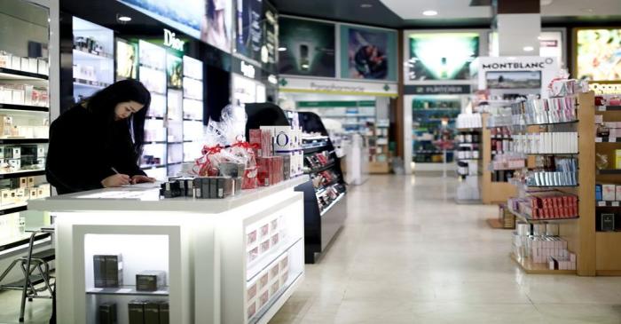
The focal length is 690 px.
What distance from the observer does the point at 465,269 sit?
20.4 feet

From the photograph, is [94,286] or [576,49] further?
[576,49]

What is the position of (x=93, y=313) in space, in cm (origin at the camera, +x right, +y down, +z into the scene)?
(-109, 76, 346)

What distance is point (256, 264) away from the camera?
4.07 metres

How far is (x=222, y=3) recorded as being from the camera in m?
10.9

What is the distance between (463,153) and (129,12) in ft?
22.4

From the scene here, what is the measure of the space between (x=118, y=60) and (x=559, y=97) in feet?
14.5

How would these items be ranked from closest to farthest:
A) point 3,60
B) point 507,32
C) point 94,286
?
1. point 94,286
2. point 3,60
3. point 507,32

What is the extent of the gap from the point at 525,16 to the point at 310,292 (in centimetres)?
880

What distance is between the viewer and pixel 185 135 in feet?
31.4

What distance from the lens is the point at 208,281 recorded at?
136 inches

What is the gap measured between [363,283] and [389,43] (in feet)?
51.3

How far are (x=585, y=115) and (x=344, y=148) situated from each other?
9926mm

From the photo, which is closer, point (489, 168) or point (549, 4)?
point (489, 168)

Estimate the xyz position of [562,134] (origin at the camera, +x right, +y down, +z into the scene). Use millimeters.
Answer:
(2141, -233, 5828)

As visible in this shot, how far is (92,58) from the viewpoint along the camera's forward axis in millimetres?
6969

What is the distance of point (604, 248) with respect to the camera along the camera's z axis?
5.84 m

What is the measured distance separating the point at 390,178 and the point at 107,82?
1222 centimetres

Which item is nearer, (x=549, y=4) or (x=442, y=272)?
(x=442, y=272)

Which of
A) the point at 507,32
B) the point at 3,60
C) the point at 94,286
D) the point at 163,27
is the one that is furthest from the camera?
the point at 507,32

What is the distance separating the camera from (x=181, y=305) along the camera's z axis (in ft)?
11.0

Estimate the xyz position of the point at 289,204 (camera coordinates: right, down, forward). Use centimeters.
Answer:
(-15, 30, 481)

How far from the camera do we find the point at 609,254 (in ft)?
19.2
